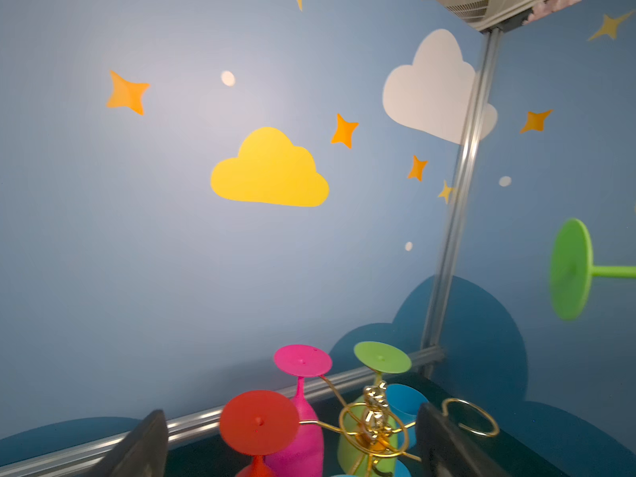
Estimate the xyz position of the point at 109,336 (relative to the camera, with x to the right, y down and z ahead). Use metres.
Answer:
(-0.357, 0.156, 0.409)

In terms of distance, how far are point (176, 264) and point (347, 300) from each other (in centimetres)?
42.3

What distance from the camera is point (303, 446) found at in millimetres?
318

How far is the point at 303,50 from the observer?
522 mm

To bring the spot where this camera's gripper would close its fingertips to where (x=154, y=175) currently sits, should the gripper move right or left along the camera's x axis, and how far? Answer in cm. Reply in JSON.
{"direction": "left", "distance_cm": 25.5}

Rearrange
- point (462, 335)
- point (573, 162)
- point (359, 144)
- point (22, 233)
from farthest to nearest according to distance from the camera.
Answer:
point (462, 335)
point (573, 162)
point (359, 144)
point (22, 233)

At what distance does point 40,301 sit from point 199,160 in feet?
1.026

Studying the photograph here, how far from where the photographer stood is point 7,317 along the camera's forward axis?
0.334 meters

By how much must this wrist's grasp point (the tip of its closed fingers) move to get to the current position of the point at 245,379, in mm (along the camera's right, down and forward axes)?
(-155, 240, 480)

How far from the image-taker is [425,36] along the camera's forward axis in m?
0.680

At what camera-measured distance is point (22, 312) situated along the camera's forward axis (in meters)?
0.342

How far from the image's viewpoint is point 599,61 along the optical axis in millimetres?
651

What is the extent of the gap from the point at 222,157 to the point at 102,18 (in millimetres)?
217

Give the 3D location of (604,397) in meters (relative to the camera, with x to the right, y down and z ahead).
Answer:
(0.595, 0.312, 0.602)

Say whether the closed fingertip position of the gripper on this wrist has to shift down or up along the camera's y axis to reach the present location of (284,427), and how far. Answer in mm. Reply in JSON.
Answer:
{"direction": "down", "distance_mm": 98}

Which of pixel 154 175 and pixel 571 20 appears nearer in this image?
pixel 154 175

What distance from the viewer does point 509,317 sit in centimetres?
74.3

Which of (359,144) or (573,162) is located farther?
(573,162)

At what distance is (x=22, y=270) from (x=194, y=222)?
245 mm

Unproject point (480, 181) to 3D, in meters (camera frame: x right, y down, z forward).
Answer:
(0.441, -0.139, 0.813)

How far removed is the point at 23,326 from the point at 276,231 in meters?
0.428

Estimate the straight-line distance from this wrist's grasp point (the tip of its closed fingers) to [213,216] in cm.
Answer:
43.9

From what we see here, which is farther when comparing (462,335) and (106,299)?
(462,335)

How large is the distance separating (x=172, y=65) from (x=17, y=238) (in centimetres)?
32.1

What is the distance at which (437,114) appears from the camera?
750 mm

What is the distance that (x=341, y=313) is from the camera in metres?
0.695

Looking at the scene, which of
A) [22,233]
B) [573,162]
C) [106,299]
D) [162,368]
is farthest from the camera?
[573,162]
